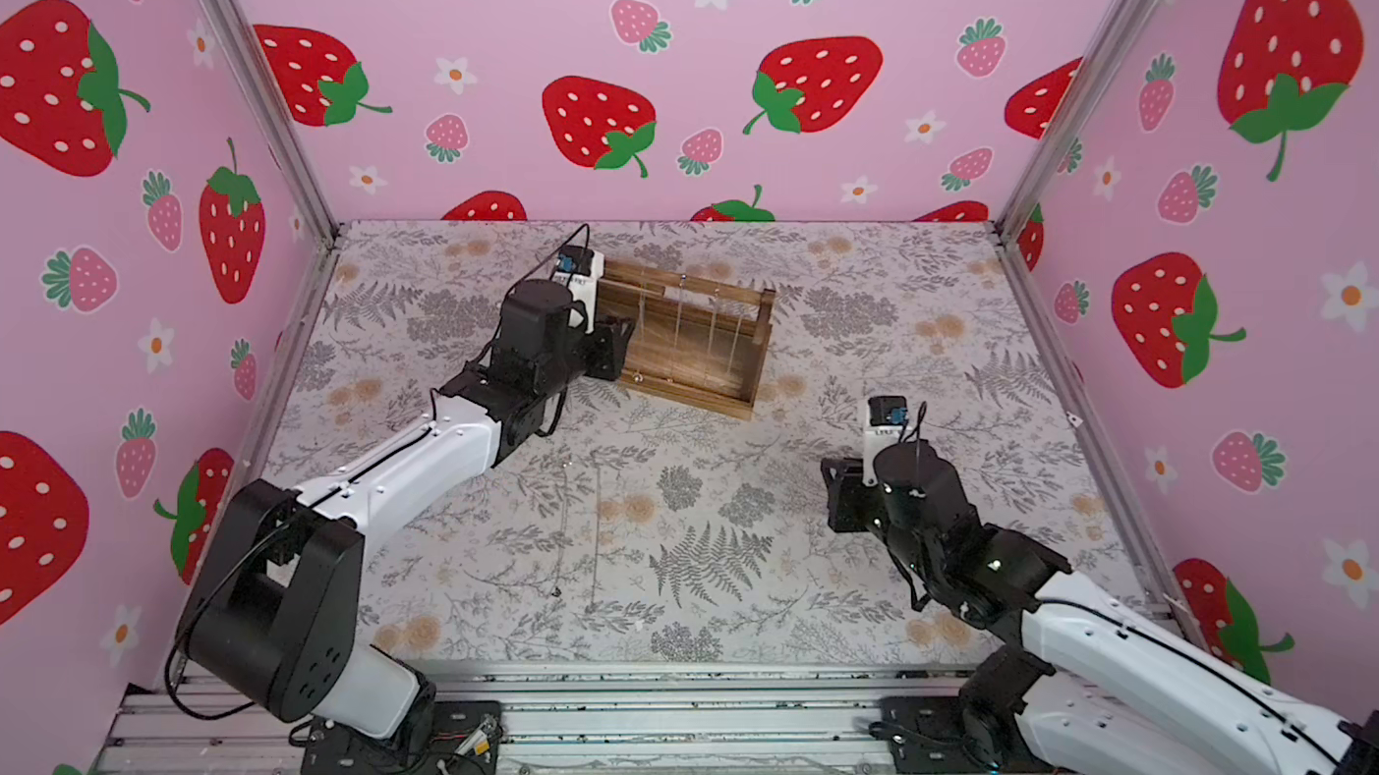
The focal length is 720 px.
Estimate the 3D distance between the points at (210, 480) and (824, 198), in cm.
101.8
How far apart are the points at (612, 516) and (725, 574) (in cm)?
15.6
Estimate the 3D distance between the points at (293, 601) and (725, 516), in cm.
58.8
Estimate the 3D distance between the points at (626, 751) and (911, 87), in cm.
95.1
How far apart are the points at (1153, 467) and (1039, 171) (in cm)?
48.2
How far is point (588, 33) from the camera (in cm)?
100.4
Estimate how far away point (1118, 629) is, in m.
0.52
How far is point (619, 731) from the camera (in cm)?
77.0
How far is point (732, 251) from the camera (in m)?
1.21
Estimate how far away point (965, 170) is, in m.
1.19
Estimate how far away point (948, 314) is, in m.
1.13
